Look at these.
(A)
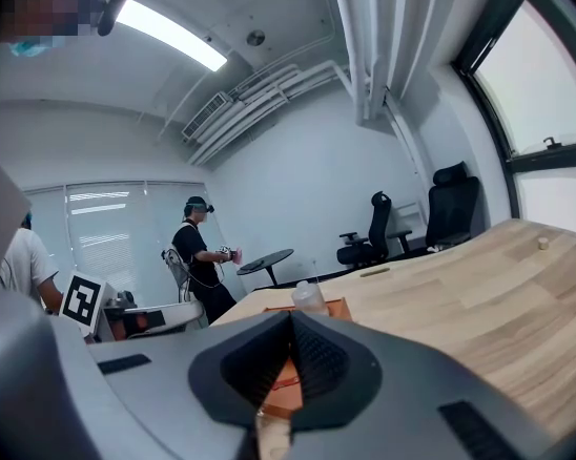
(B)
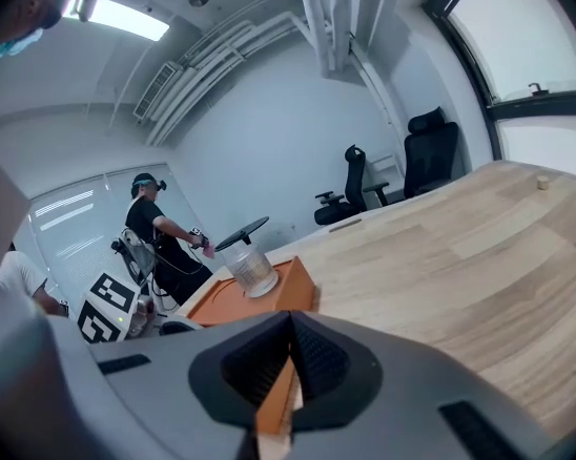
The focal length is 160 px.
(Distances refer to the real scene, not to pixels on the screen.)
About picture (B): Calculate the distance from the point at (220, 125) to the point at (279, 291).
2.59 m
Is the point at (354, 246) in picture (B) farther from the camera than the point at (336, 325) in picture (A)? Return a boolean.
true
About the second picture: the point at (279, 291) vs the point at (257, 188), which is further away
the point at (257, 188)
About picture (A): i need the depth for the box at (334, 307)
0.34 m
